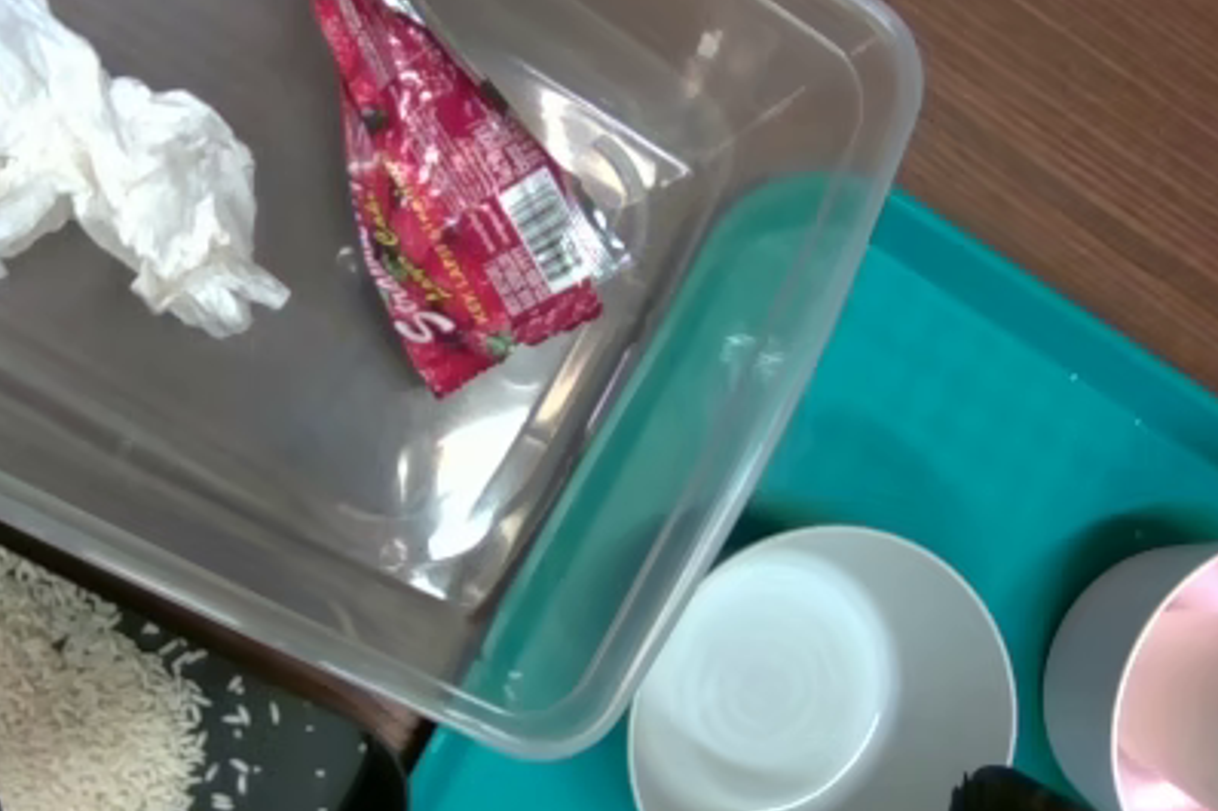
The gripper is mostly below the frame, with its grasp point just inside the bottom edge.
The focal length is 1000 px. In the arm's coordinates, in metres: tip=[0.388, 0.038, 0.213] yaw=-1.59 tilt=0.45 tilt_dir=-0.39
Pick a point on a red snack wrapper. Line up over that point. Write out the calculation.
Red snack wrapper: at (451, 194)
Spot straight below the gripper: (352, 536)
Error right in the image ≈ 0.025 m
Error up in the image ≈ 0.101 m
Image right, in the arm's axes = (cos(yaw), sin(yaw)) = (cos(-1.59), sin(-1.59)) = (-0.019, -1.000)
Image up, in the arm's axes = (-sin(yaw), cos(yaw)) = (1.000, -0.019)
Move = error right * image right + error up * image up = 0.025 * (-0.019, -1.000) + 0.101 * (1.000, -0.019) = (0.101, -0.027) m
Goal = tip + move = (0.388, 0.038) + (0.101, -0.027) = (0.489, 0.011) m
Length of the move = sqrt(0.101^2 + (-0.027)^2) = 0.105 m
Lined up before the move (within 0.02 m)? 0.105 >= 0.02, so no
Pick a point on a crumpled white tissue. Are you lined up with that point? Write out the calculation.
Crumpled white tissue: at (62, 160)
Spot straight below the gripper: (352, 536)
Error right in the image ≈ -0.073 m
Error up in the image ≈ 0.099 m
Image right, in the arm's axes = (cos(yaw), sin(yaw)) = (cos(-1.59), sin(-1.59)) = (-0.019, -1.000)
Image up, in the arm's axes = (-sin(yaw), cos(yaw)) = (1.000, -0.019)
Move = error right * image right + error up * image up = -0.073 * (-0.019, -1.000) + 0.099 * (1.000, -0.019) = (0.100, 0.071) m
Goal = tip + move = (0.388, 0.038) + (0.100, 0.071) = (0.488, 0.109) m
Length of the move = sqrt(0.100^2 + 0.071^2) = 0.123 m
Lined up (within 0.02 m)? 0.123 >= 0.02, so no
